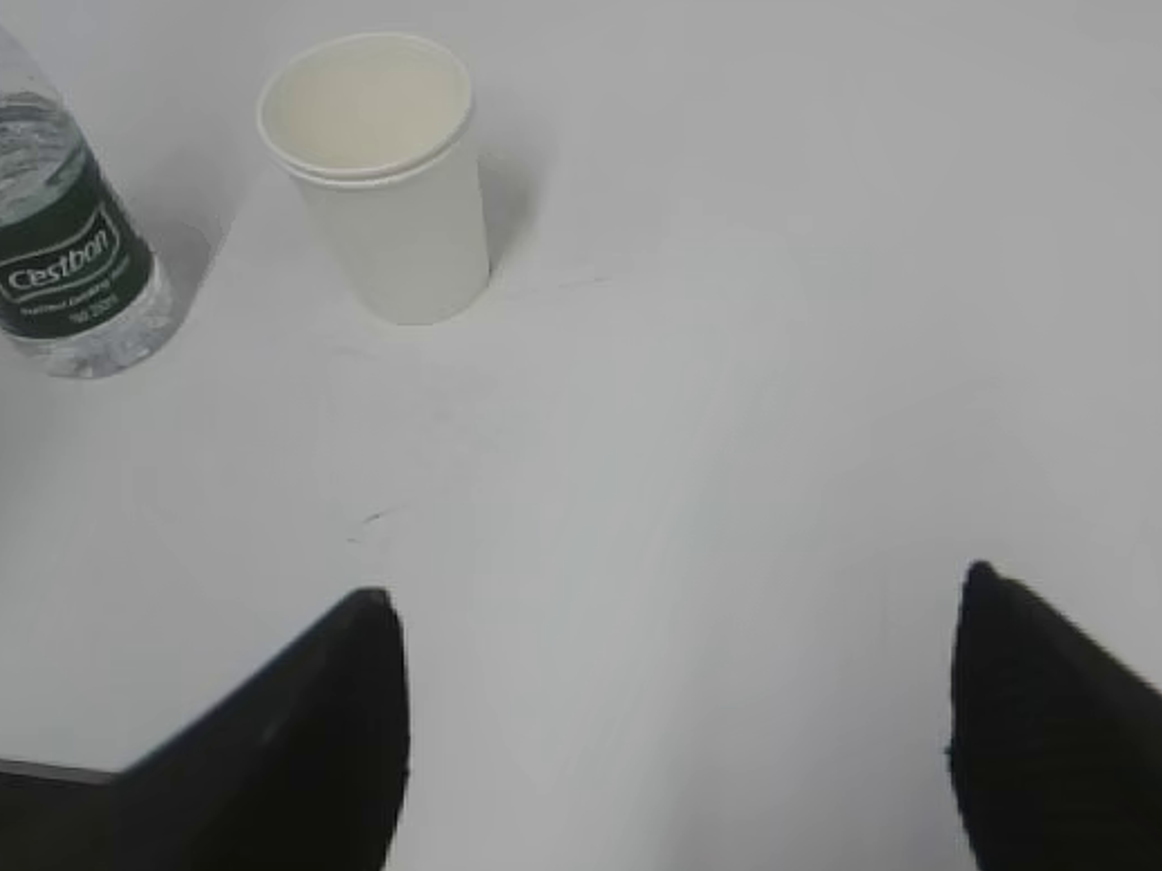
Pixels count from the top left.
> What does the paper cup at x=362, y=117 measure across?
0.062 metres
